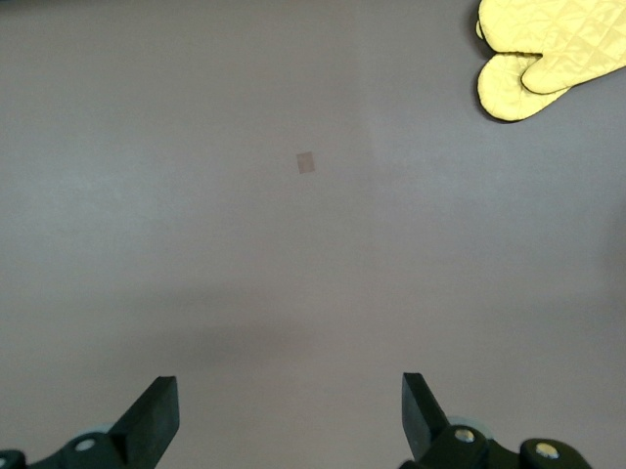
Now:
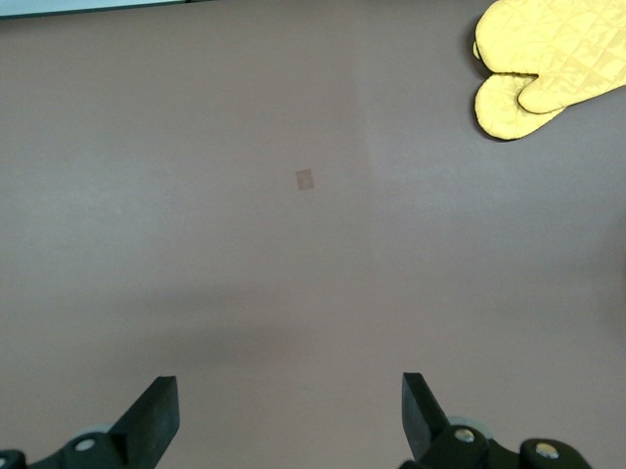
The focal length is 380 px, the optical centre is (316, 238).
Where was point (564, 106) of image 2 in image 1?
[569, 87]
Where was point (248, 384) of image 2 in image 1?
[250, 369]
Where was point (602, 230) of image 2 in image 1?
[606, 212]
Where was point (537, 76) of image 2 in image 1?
[541, 56]
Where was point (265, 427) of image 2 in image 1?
[266, 412]
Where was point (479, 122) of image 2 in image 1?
[482, 103]
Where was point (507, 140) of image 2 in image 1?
[510, 121]
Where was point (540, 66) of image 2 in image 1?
[544, 46]
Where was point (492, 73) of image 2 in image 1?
[495, 53]
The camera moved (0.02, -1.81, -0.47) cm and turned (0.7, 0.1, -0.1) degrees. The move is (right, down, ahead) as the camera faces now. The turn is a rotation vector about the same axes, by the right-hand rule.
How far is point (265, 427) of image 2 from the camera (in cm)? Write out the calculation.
Same point in image 1: (266, 412)
Lens distortion: small
Corrected for the turn = (266, 412) rotated by (-0.7, -0.1, 0.1) degrees = (265, 418)
Shift in y = 418 - 427 = -9 px, too small to triangulate
Depth by eye ≈ 58.8 cm
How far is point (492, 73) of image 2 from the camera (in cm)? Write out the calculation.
Same point in image 1: (495, 53)
Lens distortion: small
Corrected for the turn = (495, 53) rotated by (-0.7, -0.1, 0.1) degrees = (493, 59)
Shift in y = 59 - 73 = -14 px
Pixels from centre = 59 - 238 = -179 px
Depth = (focal length * move down - pixels from centre * move ahead) / shift = (380 * (-1.81) - (-179) * (-0.47)) / (-14) = (-687.8 - 84.13) / (-14) = -771.93 / (-14) = 55.1 cm
